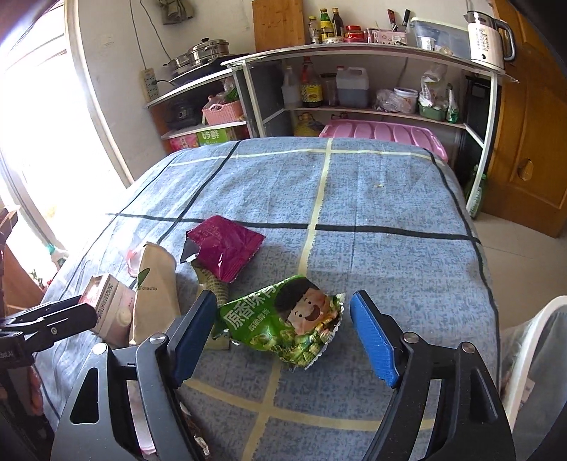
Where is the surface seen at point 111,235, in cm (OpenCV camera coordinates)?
(-25.7, -0.4, 25.6)

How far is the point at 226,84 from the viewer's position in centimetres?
80.9

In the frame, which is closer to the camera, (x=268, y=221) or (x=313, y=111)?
(x=268, y=221)

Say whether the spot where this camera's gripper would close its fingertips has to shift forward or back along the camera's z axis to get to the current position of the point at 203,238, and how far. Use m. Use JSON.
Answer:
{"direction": "forward", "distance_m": 0.021}

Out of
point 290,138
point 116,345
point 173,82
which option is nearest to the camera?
point 116,345

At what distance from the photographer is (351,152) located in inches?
10.96

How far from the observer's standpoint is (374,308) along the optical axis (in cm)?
9.2

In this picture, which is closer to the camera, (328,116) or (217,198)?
(217,198)

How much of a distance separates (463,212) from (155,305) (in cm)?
29.0

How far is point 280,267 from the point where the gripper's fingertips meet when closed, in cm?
4.1

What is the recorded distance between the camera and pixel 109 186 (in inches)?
41.69

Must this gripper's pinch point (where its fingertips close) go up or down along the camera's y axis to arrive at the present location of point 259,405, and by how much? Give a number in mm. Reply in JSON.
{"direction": "down", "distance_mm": 62}

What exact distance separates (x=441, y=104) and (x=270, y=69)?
0.858 m

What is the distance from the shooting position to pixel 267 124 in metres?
0.939

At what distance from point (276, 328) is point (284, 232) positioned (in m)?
0.104

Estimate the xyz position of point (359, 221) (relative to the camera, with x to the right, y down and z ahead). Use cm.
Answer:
(6.9, -1.6, 18.6)

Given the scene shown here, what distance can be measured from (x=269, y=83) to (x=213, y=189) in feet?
3.044

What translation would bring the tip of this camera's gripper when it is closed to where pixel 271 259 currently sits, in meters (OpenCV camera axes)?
(-0.009, -0.020, 0.045)

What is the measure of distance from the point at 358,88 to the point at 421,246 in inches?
38.98

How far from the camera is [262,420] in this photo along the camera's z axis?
94 millimetres

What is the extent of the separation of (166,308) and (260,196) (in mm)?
158

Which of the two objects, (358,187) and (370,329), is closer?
(370,329)

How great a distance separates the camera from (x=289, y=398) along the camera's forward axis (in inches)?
4.00

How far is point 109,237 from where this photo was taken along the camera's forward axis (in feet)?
0.835

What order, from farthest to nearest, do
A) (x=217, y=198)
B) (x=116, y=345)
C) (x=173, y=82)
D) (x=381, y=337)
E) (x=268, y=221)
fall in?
(x=173, y=82) → (x=217, y=198) → (x=268, y=221) → (x=116, y=345) → (x=381, y=337)

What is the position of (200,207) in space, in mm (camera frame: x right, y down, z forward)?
(-101, -39, 255)

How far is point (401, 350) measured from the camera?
0.210 feet
